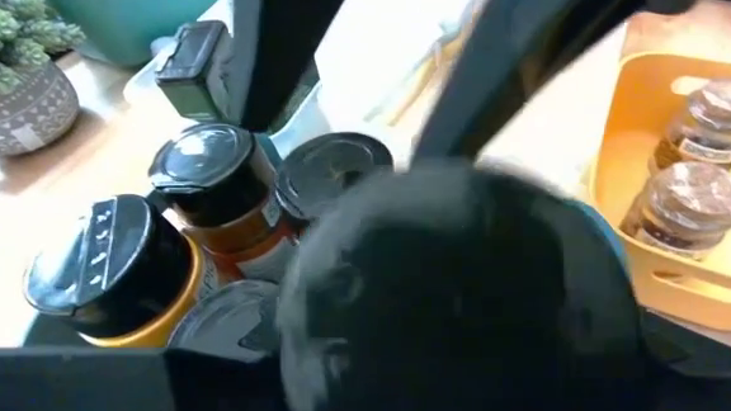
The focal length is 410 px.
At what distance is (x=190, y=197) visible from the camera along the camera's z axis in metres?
0.155

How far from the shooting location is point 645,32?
13.87 inches

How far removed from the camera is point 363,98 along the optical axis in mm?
334

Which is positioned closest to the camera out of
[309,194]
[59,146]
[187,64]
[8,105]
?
[309,194]

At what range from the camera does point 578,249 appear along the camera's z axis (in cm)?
6.0

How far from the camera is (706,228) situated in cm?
17.4

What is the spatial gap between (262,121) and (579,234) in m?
0.080

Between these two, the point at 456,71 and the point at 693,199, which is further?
the point at 693,199

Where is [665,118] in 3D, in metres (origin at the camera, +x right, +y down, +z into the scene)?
(0.199, -0.058, 0.261)

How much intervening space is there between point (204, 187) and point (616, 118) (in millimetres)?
259

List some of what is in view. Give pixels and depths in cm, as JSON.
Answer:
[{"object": "black shaker lid", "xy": [103, 270], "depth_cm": 12.8}]

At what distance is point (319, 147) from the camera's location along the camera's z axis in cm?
15.7

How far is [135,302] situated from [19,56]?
0.271m

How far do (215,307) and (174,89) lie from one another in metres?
0.177

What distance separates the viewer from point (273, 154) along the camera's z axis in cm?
22.3

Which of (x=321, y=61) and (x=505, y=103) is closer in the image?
(x=505, y=103)

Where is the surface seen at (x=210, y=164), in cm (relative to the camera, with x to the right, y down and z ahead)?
(-6.0, -1.6, 16.2)

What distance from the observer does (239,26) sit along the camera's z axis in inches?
4.06
